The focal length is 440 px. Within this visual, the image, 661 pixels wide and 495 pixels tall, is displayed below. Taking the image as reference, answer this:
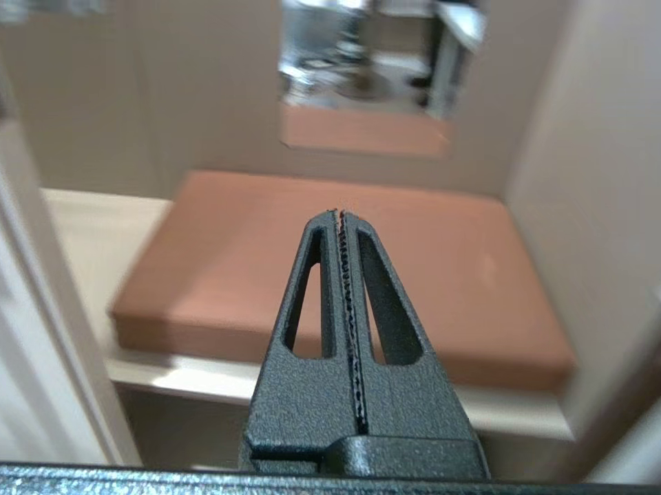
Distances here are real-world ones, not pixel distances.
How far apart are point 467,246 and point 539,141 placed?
0.781ft

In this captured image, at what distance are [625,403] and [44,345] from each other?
2.291 feet

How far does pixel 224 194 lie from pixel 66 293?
0.464 metres

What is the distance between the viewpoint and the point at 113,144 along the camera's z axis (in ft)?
3.072

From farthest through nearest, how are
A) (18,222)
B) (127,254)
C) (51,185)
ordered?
(51,185) → (127,254) → (18,222)

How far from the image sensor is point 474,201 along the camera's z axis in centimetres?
94.6

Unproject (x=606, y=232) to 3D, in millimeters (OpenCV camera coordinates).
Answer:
(364, -21, 615)

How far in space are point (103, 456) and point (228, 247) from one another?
1.178ft

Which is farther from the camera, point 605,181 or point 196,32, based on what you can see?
point 196,32

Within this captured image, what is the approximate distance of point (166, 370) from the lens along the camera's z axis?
65.7 cm

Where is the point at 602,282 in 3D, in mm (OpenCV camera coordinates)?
(356, 46, 611)

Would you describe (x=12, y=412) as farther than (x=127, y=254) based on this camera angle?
No

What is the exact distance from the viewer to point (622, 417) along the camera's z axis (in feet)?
1.992

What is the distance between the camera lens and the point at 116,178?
0.988 metres

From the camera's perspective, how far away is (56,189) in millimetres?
1009

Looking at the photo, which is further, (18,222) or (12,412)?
(12,412)

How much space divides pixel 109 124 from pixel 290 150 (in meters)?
0.393

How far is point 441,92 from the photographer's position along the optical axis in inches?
34.48

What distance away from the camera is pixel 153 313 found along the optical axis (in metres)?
0.627

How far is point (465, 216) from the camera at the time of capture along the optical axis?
894 mm

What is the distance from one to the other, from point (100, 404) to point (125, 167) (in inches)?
23.97

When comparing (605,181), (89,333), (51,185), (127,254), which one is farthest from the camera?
(51,185)

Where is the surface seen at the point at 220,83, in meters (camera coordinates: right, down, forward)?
(-0.216, -0.321, 0.848)
